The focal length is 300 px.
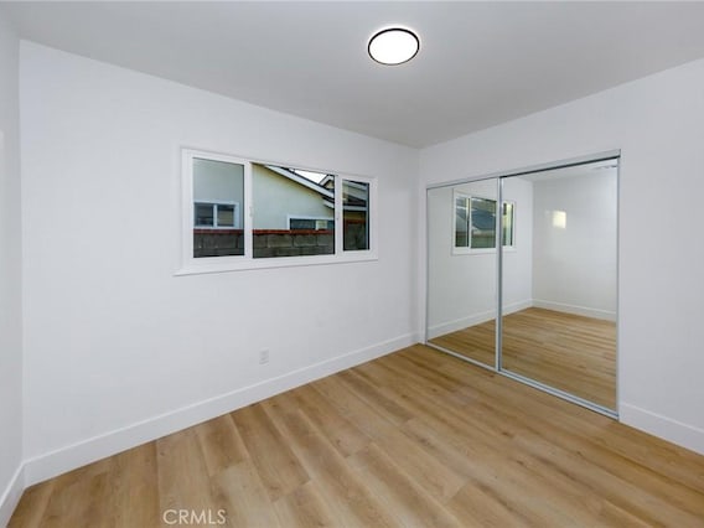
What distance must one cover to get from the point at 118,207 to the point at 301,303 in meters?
1.52

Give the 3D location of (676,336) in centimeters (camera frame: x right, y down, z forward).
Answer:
(215, 48, 187)

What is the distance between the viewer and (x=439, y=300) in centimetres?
383

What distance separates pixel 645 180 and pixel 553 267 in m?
1.59

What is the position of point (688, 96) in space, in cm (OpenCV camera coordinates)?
(214, -107, 179)

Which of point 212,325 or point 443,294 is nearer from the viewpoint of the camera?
point 212,325

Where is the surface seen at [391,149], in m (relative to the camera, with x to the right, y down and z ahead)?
(0.47, -1.34, 3.48)

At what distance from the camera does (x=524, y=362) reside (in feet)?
9.99

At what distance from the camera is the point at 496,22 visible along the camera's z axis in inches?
59.9

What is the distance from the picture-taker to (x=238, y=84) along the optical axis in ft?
7.30

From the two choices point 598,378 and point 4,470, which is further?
point 598,378

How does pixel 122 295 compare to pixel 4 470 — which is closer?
pixel 4 470

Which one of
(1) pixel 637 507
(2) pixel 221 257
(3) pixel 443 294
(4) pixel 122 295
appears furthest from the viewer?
(3) pixel 443 294

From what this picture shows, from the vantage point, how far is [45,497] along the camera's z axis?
1694 mm

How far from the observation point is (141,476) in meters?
1.81

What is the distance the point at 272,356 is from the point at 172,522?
128cm

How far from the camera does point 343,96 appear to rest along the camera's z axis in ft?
7.74

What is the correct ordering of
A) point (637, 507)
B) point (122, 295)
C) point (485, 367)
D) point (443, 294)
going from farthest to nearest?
1. point (443, 294)
2. point (485, 367)
3. point (122, 295)
4. point (637, 507)

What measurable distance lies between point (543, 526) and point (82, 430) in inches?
103

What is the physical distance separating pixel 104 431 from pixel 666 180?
4.01 metres

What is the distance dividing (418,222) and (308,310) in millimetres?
1825

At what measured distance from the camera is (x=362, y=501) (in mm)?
1561

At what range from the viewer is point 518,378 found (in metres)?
2.82
